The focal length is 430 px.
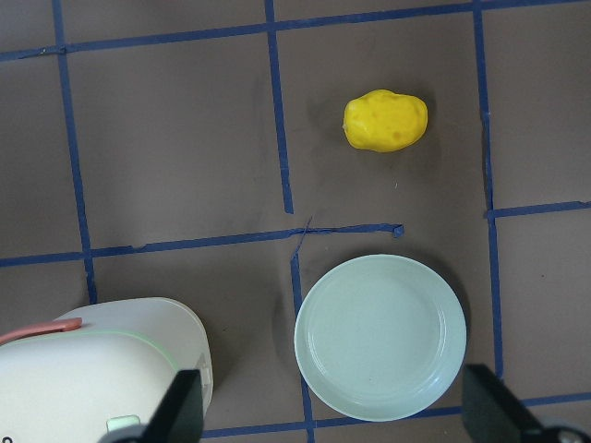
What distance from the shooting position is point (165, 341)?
38.1 centimetres

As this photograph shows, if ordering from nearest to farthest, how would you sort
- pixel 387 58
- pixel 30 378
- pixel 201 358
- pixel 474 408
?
pixel 474 408 < pixel 30 378 < pixel 201 358 < pixel 387 58

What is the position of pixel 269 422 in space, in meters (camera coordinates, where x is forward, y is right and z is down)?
(0.533, -0.035, 0.249)

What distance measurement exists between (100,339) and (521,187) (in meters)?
0.474

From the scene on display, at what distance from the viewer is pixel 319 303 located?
0.506 m

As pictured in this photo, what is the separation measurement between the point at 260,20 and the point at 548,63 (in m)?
0.336

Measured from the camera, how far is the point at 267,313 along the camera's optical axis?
521 mm

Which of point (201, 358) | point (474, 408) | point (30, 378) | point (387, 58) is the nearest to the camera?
point (474, 408)

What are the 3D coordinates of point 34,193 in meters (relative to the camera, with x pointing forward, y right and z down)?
(0.507, -0.311, -0.033)

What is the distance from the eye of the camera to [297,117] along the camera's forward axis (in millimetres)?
501

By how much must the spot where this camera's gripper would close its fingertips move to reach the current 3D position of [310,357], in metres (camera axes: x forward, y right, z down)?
(0.350, 0.004, 0.104)

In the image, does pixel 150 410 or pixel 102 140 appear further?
pixel 102 140

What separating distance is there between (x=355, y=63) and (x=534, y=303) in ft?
1.174

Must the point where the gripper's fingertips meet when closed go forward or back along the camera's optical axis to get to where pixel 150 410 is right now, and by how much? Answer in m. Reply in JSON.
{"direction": "forward", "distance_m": 0.181}

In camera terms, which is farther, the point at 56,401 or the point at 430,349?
the point at 430,349

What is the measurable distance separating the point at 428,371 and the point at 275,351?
186 millimetres

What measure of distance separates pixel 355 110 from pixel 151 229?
27.3 centimetres

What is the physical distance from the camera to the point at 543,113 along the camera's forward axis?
0.500 meters

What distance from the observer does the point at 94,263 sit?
51.5 centimetres

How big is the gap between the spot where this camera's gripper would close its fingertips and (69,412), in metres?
0.276

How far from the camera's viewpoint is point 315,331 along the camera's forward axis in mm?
511

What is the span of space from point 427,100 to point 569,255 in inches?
9.98

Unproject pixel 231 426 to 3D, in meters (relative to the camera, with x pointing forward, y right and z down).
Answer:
(0.534, -0.082, 0.255)

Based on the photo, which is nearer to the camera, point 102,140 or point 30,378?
point 30,378

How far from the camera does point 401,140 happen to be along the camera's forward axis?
17.92 inches

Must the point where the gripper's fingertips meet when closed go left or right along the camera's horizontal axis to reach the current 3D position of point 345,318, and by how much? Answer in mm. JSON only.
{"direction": "right", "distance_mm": 46}

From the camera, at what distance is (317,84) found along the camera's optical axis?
1.631 ft
